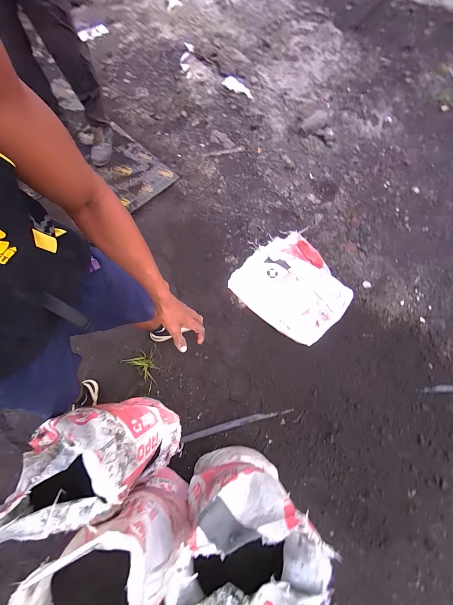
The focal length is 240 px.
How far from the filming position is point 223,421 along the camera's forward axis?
1197 mm

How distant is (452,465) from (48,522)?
1644 millimetres

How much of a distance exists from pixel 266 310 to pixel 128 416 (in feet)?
2.761

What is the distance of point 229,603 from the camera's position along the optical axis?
0.556 meters

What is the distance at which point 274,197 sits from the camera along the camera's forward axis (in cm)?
158.2

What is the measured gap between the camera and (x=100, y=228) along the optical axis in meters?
0.388

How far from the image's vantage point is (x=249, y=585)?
57.0 cm

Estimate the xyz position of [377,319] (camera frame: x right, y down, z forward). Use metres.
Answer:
(0.863, 0.096, 1.388)

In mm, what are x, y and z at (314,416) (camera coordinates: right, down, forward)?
(438, 566, 1208)

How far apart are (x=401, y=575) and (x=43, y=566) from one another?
4.626 ft

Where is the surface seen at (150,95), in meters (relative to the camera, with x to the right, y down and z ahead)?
(-0.549, -1.492, 1.750)

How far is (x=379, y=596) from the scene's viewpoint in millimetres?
1034

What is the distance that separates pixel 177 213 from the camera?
149.7 cm

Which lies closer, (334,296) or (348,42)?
(334,296)

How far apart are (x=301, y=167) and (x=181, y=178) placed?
2.656ft

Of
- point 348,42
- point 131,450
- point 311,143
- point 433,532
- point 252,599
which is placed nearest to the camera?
point 252,599

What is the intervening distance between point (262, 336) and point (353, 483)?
795 millimetres

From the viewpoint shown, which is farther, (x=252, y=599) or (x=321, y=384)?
(x=321, y=384)

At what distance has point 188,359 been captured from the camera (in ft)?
4.191

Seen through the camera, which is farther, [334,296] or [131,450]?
[334,296]

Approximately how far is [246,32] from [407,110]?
1.417 meters

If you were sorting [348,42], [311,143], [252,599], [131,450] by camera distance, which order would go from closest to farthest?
[252,599]
[131,450]
[311,143]
[348,42]

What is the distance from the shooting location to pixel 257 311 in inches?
53.30
